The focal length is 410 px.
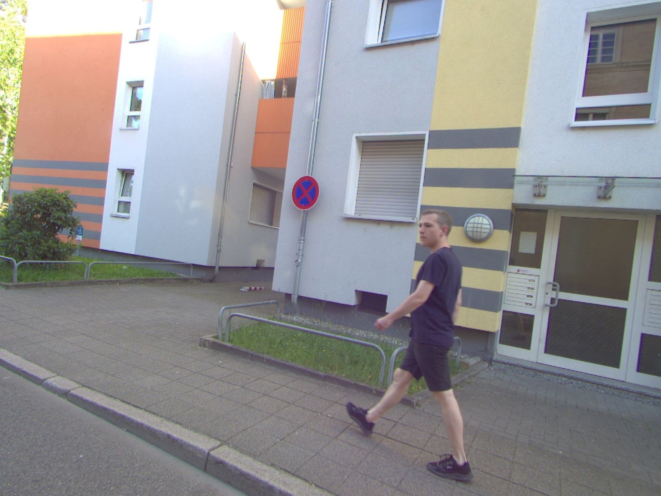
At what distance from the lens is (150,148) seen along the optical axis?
1272cm

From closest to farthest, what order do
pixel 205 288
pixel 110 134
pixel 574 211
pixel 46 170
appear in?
pixel 574 211
pixel 205 288
pixel 110 134
pixel 46 170

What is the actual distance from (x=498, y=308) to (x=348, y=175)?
3082 millimetres

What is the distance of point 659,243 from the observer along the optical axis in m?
5.39

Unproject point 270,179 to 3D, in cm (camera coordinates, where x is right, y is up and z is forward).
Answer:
(-215, 233, 1444)

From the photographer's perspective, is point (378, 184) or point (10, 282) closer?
point (378, 184)

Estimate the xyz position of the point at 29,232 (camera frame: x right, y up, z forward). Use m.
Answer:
(-6.86, 0.33, 8.94)

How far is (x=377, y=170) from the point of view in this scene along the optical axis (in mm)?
7095

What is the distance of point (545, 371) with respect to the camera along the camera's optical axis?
5.59 metres

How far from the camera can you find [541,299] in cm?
598

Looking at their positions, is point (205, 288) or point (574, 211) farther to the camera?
point (205, 288)

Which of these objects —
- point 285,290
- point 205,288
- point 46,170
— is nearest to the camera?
point 285,290

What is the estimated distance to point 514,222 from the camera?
6.19 m

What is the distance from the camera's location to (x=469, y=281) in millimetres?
2952

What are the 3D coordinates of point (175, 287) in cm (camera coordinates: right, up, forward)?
(-403, -98, 1033)

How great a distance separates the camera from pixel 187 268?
12.1m

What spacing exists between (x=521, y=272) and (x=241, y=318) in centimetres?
466

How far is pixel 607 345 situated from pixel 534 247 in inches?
60.1

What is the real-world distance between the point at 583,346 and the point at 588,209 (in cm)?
178

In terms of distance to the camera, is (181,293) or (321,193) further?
(181,293)

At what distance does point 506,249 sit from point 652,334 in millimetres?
1989

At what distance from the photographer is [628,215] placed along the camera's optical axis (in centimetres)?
561

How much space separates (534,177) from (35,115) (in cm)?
1734
